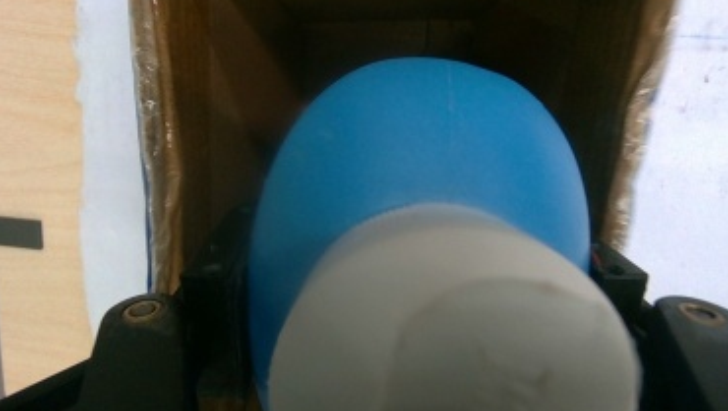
the point at x=652, y=164 camera depth (cm)	24.2
the point at x=654, y=201 camera depth (cm)	24.6
the point at x=156, y=105 camera depth (cm)	8.6
